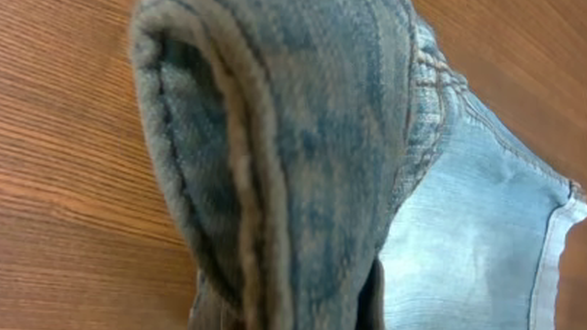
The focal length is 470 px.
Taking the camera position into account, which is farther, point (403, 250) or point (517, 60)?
point (517, 60)

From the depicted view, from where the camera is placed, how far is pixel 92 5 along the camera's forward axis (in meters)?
0.228

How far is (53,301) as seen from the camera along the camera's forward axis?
24.2cm

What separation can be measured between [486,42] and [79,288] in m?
0.340

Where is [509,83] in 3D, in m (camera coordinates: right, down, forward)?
(0.187, -0.070, 0.400)

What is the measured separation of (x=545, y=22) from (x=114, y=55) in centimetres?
37.3

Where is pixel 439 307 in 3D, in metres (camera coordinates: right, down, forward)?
(0.121, 0.118, 0.393)

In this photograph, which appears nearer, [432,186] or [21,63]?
[21,63]

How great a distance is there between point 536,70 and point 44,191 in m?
0.402

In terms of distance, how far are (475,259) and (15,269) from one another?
13.58 inches

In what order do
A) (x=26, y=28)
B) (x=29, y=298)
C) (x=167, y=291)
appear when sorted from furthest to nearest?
(x=167, y=291), (x=29, y=298), (x=26, y=28)

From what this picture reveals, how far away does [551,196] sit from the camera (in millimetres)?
451

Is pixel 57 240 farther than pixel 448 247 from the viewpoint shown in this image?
No

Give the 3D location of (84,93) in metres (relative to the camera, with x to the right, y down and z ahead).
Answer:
(-0.103, -0.035, 0.233)

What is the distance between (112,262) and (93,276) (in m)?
0.011

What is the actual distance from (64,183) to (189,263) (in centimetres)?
8.2

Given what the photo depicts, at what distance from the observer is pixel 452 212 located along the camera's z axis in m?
0.385

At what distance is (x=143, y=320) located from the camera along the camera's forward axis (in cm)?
26.8

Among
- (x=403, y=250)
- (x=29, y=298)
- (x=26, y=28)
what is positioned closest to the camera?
(x=26, y=28)

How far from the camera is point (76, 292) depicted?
24.7cm

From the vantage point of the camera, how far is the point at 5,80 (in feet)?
0.708

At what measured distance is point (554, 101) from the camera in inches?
17.29

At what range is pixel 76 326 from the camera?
25.0 cm
